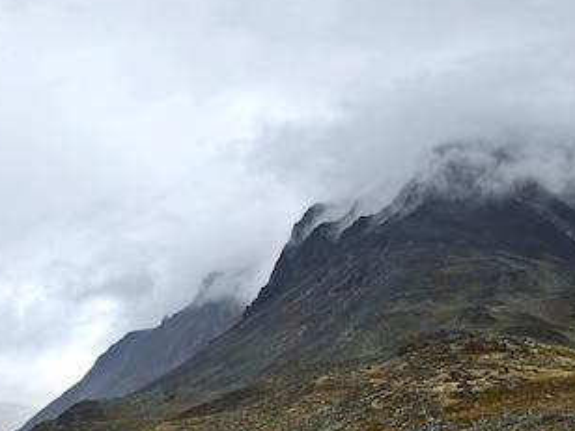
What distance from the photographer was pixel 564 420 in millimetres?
57943

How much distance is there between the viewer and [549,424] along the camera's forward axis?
58.1m

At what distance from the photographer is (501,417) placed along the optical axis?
66478 mm

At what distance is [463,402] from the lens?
78364mm

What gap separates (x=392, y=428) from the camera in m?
75.2

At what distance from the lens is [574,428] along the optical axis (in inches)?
2099

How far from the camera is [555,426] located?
56.7 metres
